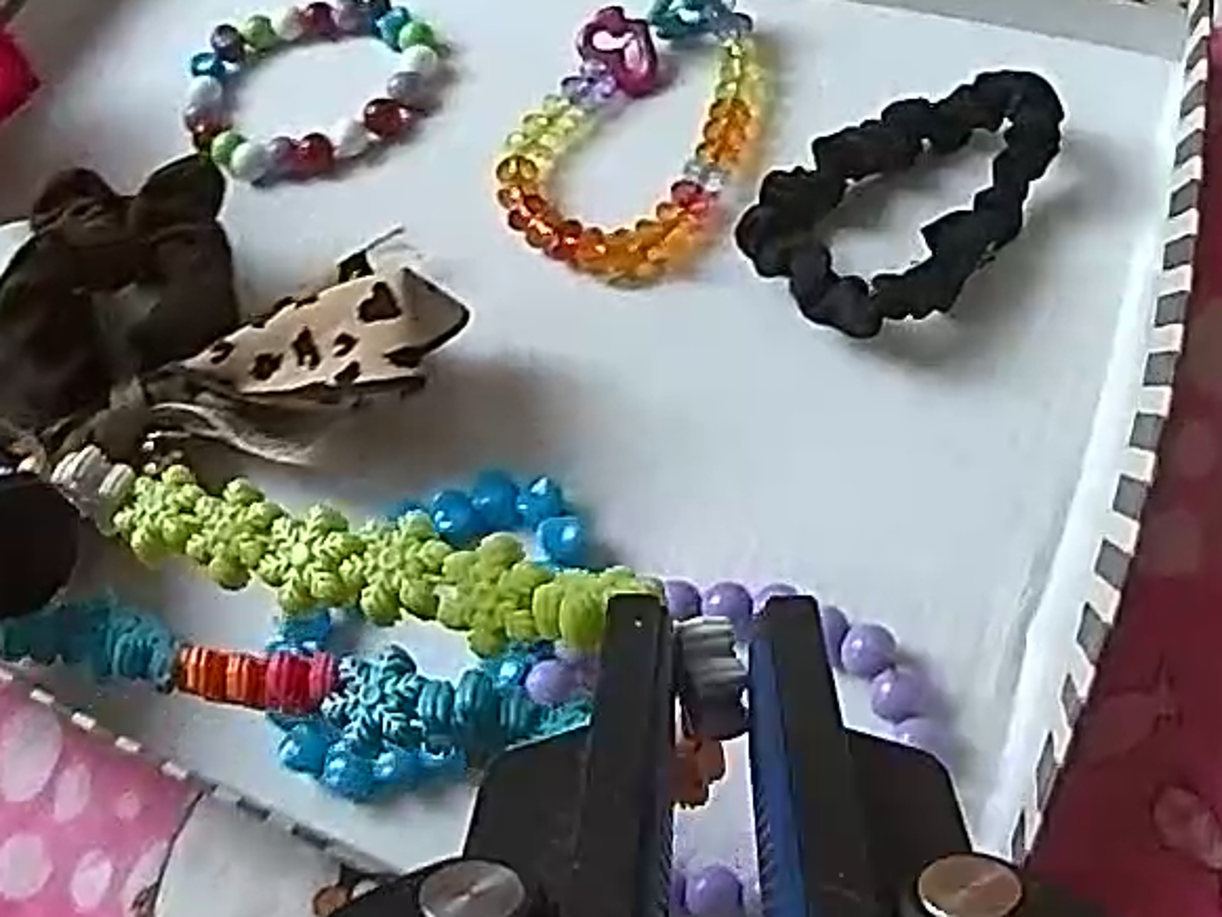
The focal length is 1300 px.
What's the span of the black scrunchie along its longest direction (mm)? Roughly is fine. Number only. 67
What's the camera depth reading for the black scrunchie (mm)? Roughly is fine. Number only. 268
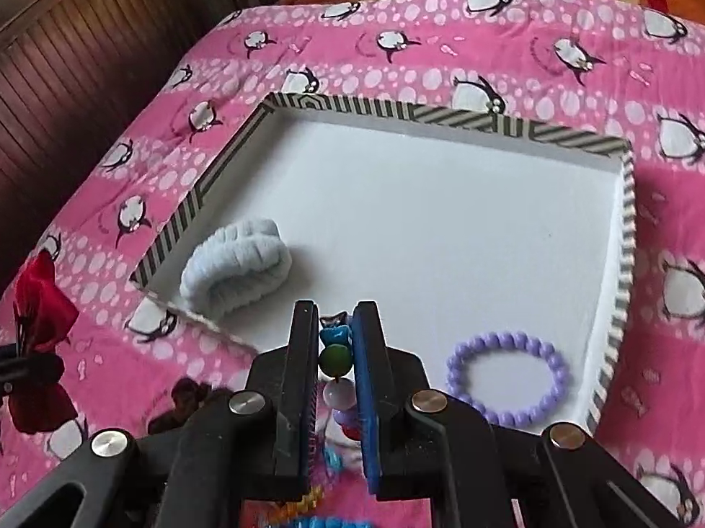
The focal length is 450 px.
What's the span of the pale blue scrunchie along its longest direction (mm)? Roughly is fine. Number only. 80
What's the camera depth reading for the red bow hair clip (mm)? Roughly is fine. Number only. 196
